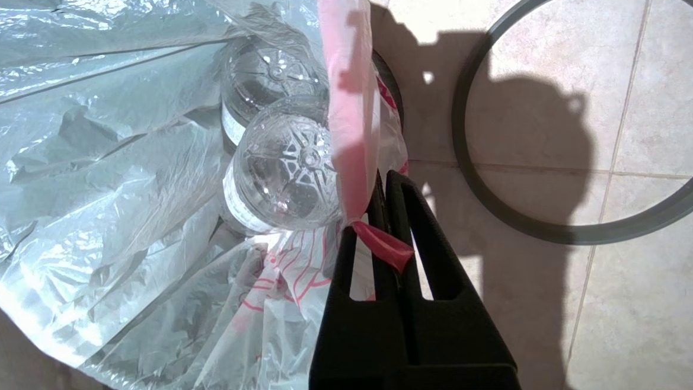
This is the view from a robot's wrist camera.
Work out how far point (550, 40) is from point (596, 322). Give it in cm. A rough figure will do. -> 31 centimeters.
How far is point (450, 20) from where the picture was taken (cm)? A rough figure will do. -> 36 centimeters.
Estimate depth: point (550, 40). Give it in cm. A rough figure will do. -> 35 centimeters.
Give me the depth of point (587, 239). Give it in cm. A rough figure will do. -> 39 centimeters.
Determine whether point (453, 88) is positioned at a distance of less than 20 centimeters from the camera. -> No.
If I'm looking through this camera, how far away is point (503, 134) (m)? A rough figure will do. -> 0.39 meters.
